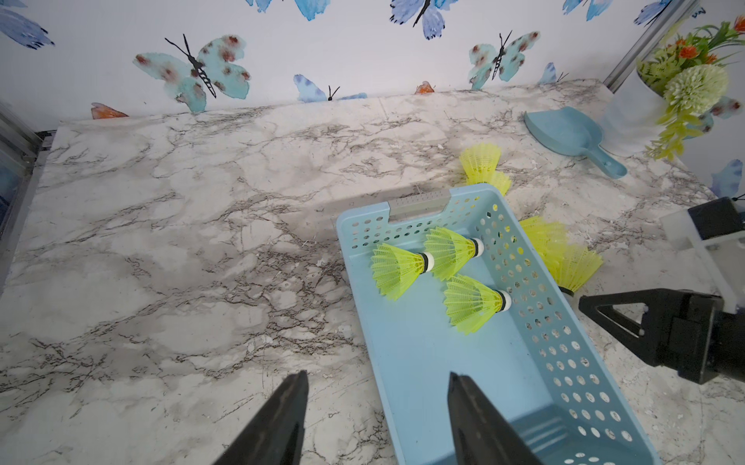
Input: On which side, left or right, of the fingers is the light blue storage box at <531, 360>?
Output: right
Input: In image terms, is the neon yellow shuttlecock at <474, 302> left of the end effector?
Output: nope
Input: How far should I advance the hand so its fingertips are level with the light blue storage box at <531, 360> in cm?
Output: 15.7
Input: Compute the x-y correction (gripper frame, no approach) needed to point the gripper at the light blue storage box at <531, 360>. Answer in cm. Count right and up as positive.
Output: 18.9, -18.1
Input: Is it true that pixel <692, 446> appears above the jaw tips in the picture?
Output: nope
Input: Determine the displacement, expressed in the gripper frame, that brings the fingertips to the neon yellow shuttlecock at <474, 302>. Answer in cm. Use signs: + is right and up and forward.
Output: 11.9, -12.1, 18.6
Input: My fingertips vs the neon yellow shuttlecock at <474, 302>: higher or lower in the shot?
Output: lower
